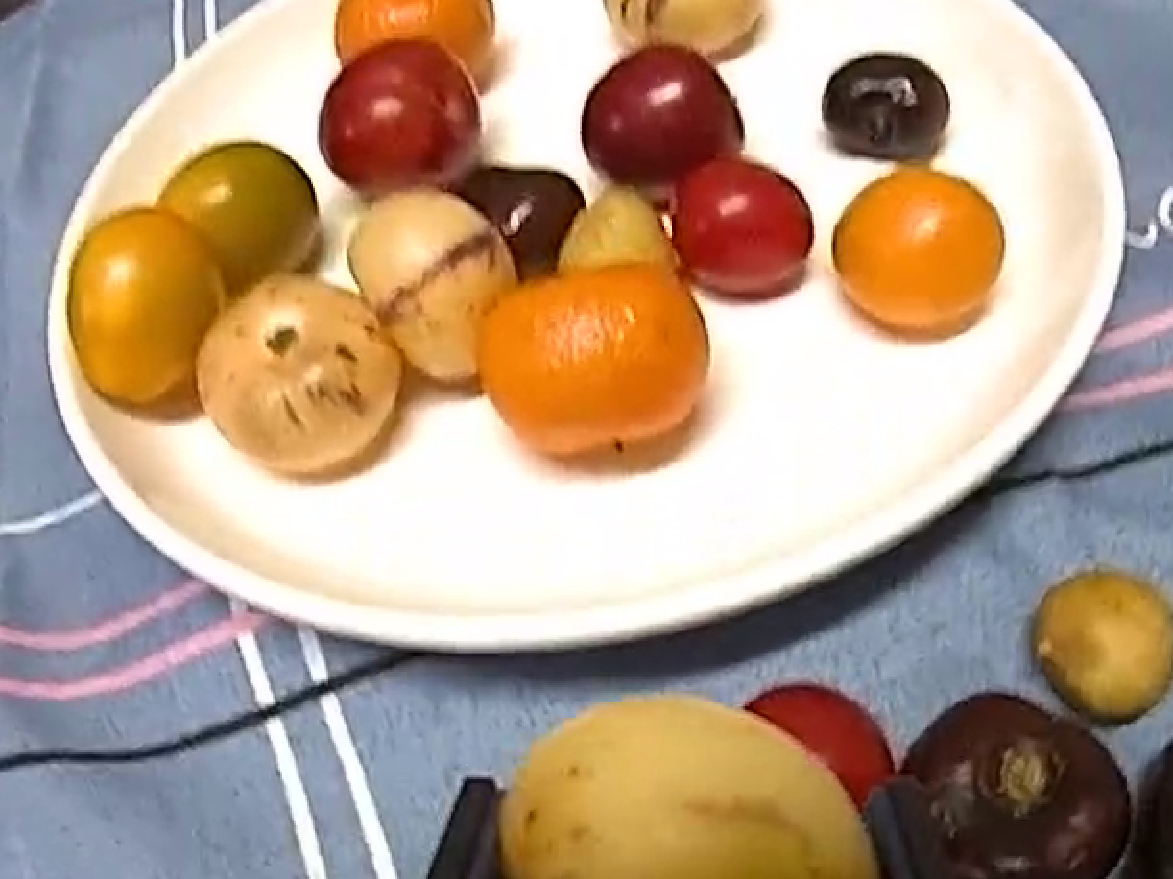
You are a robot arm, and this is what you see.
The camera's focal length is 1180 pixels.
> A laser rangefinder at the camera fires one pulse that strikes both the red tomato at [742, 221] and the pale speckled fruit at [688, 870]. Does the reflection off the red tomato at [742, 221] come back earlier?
No.
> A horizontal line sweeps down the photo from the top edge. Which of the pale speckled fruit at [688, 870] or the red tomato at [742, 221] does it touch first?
The red tomato.
